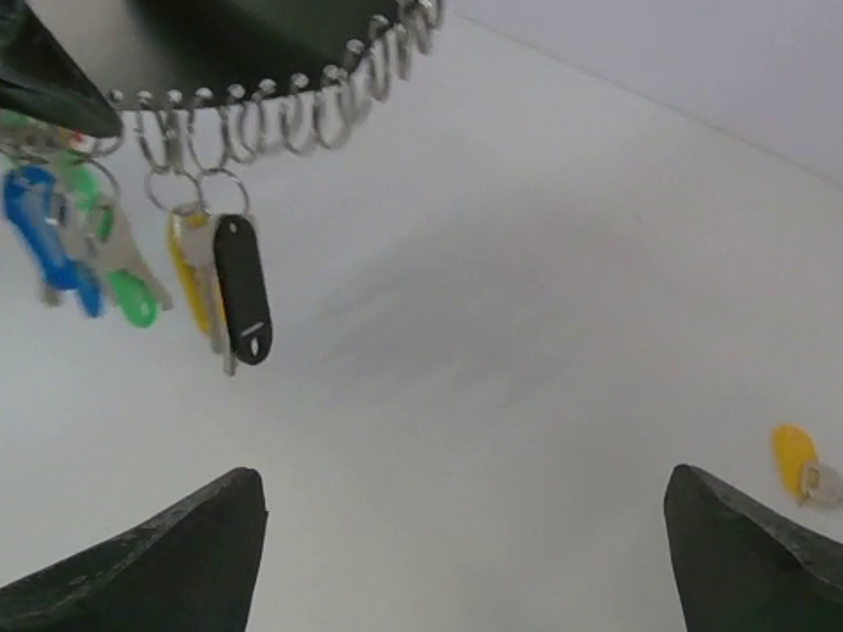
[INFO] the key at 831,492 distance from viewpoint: 37 cm.
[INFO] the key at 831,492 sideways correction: 18 cm right.
